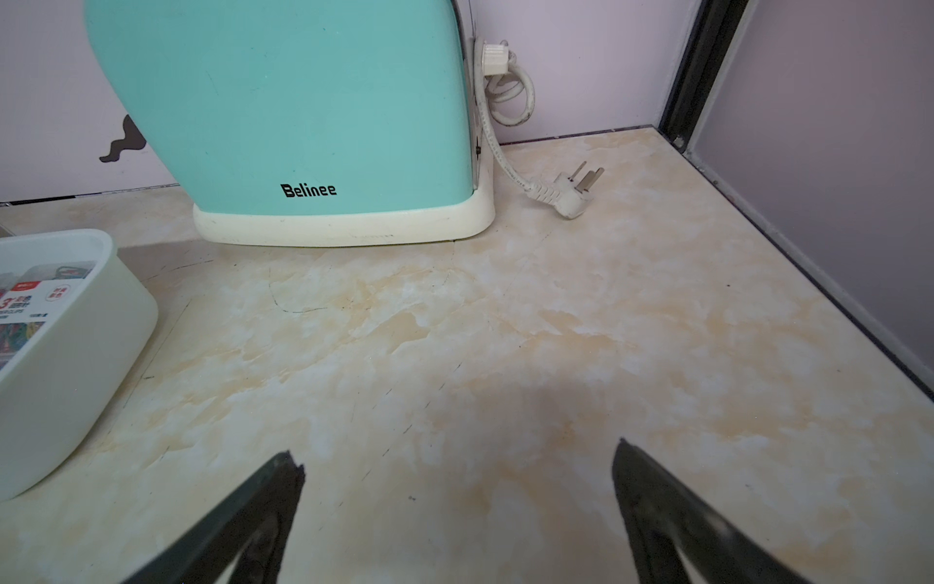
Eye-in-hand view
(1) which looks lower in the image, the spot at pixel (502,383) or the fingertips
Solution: In the image, the fingertips appear lower than the spot at pixel (502,383).
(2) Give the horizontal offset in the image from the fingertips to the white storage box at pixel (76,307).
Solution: Approximately 22.9 centimeters to the left.
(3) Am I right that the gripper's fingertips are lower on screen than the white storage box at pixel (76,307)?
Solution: Yes.
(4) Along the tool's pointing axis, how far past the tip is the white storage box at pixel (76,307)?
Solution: The white storage box at pixel (76,307) is 10.4 centimeters ahead.
